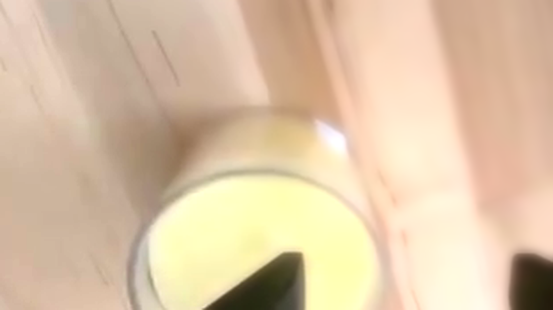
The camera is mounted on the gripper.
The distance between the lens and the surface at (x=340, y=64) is 0.14 m.
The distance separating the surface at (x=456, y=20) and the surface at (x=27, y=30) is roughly 0.10 m.
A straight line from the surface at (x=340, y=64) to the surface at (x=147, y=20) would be 0.05 m long.
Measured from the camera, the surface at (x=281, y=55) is 0.14 m away.
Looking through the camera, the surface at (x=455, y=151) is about 0.15 m away.
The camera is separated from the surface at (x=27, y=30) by 0.14 m.
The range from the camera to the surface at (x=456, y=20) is 0.14 m.
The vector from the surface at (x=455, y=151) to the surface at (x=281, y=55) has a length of 0.05 m.
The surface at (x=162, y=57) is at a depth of 0.15 m.
